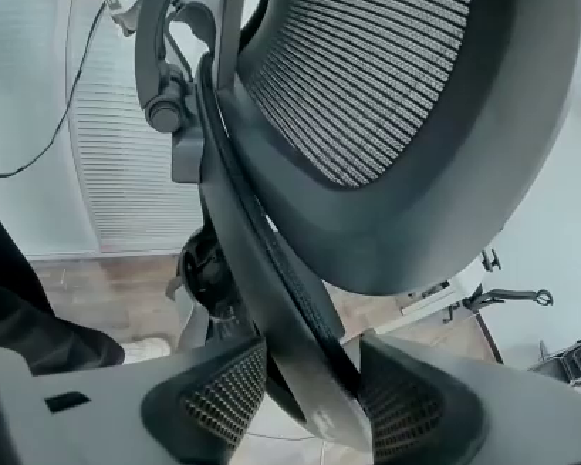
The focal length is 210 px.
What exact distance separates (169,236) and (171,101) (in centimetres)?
94.5

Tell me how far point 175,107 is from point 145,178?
0.620 metres

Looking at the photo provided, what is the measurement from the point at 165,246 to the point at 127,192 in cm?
42.4

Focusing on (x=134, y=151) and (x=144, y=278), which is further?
(x=144, y=278)

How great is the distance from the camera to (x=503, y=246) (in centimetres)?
183.6

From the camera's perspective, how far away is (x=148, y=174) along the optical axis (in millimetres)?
731

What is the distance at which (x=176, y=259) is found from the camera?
1095 millimetres

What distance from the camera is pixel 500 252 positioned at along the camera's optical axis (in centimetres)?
186.2

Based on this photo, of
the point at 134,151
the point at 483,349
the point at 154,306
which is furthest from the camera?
the point at 483,349

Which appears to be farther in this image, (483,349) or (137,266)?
(483,349)

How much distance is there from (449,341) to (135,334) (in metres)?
2.584

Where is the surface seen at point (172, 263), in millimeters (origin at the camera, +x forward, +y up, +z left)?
(1074, -163, 623)

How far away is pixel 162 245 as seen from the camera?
3.496ft

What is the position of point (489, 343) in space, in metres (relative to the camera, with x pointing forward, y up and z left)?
(1.983, -1.537, -2.637)

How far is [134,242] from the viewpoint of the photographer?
3.072 feet

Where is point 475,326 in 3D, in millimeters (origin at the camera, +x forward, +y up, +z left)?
(2051, -1245, -2355)

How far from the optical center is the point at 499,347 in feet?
6.147

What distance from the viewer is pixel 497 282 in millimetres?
1875

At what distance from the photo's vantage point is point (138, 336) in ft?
2.637

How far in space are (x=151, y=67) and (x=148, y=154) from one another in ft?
1.845

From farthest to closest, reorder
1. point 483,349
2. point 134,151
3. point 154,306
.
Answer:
point 483,349
point 154,306
point 134,151

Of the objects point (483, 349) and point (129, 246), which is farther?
point (483, 349)

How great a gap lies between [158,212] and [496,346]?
3824mm
